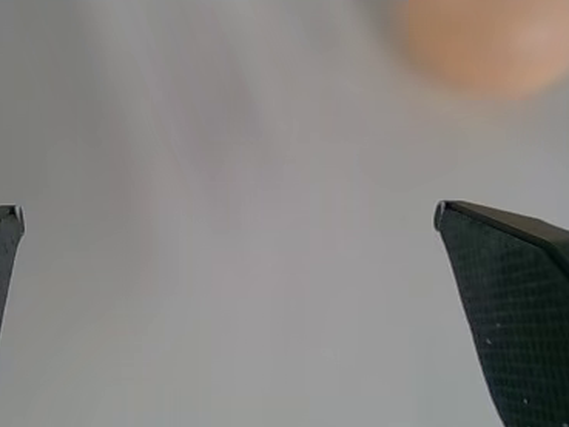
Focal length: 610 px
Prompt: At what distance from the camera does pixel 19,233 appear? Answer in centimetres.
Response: 9.9 centimeters

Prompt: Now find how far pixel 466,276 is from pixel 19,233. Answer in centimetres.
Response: 7.3 centimeters

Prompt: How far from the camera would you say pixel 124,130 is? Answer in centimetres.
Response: 18.6 centimeters

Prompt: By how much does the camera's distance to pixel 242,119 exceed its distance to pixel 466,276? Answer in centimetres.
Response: 9.0 centimeters

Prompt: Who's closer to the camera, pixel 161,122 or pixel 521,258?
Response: pixel 521,258

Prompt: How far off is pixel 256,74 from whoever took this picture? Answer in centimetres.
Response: 19.4 centimeters

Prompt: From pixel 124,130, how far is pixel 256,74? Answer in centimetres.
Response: 4.6 centimeters

